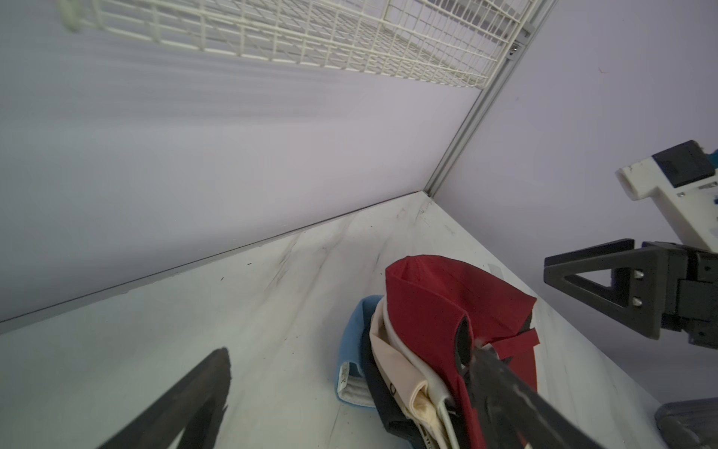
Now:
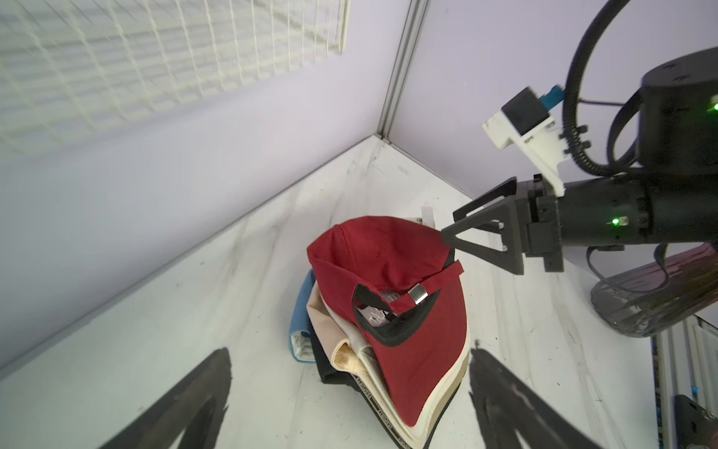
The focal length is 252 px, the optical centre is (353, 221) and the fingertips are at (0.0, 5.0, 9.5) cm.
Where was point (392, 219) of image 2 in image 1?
[466, 265]
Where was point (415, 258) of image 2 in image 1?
[486, 314]
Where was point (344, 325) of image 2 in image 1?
[420, 365]
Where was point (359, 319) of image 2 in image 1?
[455, 359]
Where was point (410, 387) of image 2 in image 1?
out of view
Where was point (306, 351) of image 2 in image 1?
[349, 390]
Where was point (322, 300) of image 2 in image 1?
[390, 331]
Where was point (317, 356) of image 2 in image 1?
[376, 396]
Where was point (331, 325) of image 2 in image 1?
[403, 361]
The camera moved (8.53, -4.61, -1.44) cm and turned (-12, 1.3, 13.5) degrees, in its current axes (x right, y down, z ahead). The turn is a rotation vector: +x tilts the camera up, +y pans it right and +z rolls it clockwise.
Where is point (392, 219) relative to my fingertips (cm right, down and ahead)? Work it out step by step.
Match in image 1: (466, 265)
Lens distortion: small
With the camera's turn undone = (466, 265) rotated by (12, -1.3, -13.5) degrees = (460, 186)
Shift in x = 460 - 392 = 68 px
Pixels from centre = 460 - 353 = 107 px
Depth = (focal length * move right - pixels from centre * move ahead) / shift = (252 * 8.53 - 107 * (-1.44)) / 68 = (2149.56 - (-154.08)) / 68 = 2303.64 / 68 = 33.9 cm
Right of the camera = (x - centre x) * depth / focal length = (392 - 353) * 33.9 / 252 = 5.2 cm
Down from the camera = (y - centre y) * depth / focal length = (219 - 221) * 33.9 / 252 = -0.3 cm
Offset = (right, down, depth) - fingertips = (5.2, -0.3, 33.9) - (0.0, 5.0, 9.5) = (5.2, -5.3, 24.4) cm
Between the fingers? no
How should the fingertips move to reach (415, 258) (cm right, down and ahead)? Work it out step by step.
Match in image 1: (486, 314)
Lens distortion: small
With the camera's turn undone = (486, 314) rotated by (12, -1.3, -13.5) degrees = (485, 227)
Shift in x = 485 - 415 = 70 px
Pixels from centre = 485 - 353 = 132 px
Depth = (focal length * move right - pixels from centre * move ahead) / shift = (252 * 8.53 - 132 * (-1.44)) / 70 = (2149.56 - (-190.08)) / 70 = 2339.64 / 70 = 33.4 cm
Right of the camera ~ 8.2 cm
Down from the camera ~ 4.6 cm
Offset = (right, down, depth) - fingertips = (8.2, 4.6, 33.4) - (0.0, 5.0, 9.5) = (8.2, -0.4, 23.9) cm
Between the fingers? no
